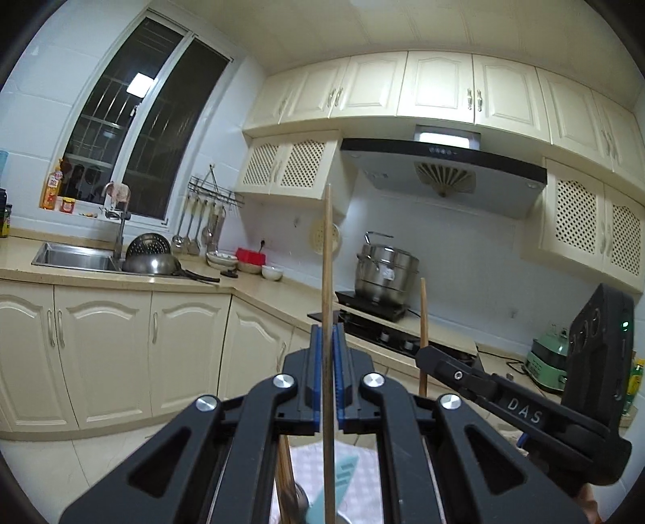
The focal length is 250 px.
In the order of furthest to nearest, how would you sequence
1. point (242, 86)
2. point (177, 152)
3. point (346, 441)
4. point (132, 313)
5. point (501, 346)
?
point (242, 86)
point (177, 152)
point (501, 346)
point (346, 441)
point (132, 313)

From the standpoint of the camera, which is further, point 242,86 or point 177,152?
point 242,86

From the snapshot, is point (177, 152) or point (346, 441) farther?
point (177, 152)

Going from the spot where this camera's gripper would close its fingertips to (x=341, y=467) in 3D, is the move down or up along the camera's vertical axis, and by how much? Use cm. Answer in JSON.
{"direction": "down", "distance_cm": 31.3}

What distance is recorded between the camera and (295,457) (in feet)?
1.126

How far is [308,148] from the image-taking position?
134.7 centimetres

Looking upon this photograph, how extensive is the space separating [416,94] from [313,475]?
1.410 meters

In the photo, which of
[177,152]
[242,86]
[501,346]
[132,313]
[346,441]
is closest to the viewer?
[132,313]

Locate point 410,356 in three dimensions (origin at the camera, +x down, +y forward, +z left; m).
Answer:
(0.309, 0.807, -0.305)

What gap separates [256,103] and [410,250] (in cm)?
149.9

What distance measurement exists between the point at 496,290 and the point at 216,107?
2.046 m

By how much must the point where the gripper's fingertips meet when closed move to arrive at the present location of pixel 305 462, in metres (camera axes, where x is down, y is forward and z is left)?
(0.302, 0.205, 0.034)

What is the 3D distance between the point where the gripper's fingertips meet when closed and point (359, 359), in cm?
3.9

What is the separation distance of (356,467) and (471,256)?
117.9 cm

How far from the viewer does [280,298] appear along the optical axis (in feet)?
4.025

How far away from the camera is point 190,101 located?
118.3 cm

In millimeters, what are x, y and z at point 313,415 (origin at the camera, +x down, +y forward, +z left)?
(47, 70, 4)

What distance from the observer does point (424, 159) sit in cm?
87.4

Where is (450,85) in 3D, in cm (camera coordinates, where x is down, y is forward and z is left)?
(-88.3, 83.0, -60.3)

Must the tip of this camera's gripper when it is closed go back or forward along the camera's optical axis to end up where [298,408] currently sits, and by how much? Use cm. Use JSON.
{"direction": "back", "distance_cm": 5.9}

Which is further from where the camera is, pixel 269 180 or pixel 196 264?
pixel 269 180

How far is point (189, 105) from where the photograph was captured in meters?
1.190

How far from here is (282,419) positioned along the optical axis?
0.216 ft

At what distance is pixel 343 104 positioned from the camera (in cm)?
111.4

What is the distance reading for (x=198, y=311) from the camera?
3.346 ft

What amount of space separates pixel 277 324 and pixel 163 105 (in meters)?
1.493

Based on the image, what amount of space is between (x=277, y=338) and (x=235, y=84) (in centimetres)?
170.0
